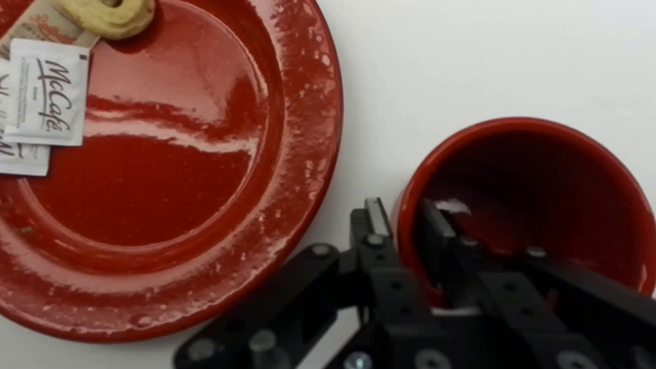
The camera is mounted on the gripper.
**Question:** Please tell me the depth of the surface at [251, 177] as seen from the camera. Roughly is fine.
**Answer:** 23 cm

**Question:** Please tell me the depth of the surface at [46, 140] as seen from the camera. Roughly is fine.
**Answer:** 23 cm

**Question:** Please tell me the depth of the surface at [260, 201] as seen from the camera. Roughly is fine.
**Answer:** 22 cm

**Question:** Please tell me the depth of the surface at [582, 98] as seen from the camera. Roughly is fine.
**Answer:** 22 cm

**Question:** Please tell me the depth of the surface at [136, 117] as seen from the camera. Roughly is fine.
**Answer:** 24 cm

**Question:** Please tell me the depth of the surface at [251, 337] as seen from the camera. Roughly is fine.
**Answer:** 9 cm

